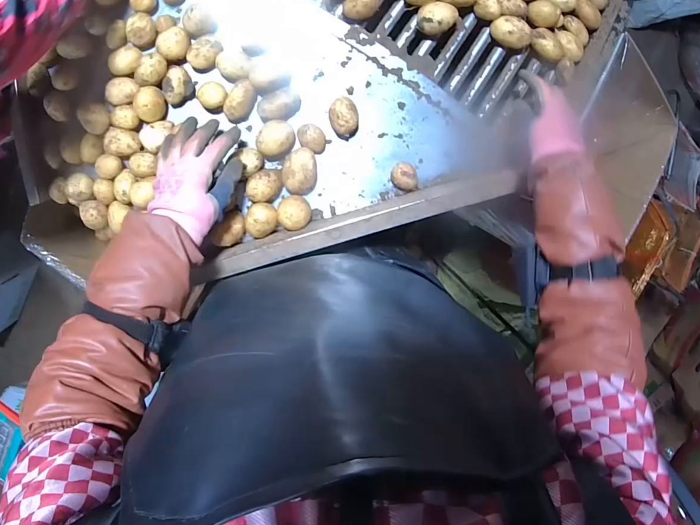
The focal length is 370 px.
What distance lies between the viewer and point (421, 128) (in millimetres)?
495

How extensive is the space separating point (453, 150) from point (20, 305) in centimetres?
186.2

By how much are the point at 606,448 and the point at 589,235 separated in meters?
0.211

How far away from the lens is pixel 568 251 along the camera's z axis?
12.87 inches

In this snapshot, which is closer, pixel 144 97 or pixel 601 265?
pixel 601 265

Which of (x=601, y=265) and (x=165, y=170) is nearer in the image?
(x=601, y=265)

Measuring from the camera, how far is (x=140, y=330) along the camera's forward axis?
0.317 meters

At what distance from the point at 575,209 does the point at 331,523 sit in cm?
35.1

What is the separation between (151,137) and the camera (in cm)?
42.6

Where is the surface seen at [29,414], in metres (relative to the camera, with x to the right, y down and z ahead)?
(-0.267, 0.132, 0.203)

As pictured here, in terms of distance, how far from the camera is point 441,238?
139.1cm

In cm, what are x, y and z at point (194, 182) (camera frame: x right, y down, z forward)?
(-16.8, -8.8, 36.9)

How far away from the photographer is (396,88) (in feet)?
1.536

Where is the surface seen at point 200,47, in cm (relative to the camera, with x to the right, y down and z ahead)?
(-18.3, -28.2, 38.8)

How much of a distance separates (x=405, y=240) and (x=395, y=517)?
1.330 meters

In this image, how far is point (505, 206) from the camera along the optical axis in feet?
3.076

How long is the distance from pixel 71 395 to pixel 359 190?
1.414 feet

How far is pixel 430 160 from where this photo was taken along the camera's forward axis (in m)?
0.511

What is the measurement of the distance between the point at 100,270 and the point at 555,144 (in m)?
0.525

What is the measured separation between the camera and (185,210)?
365 millimetres
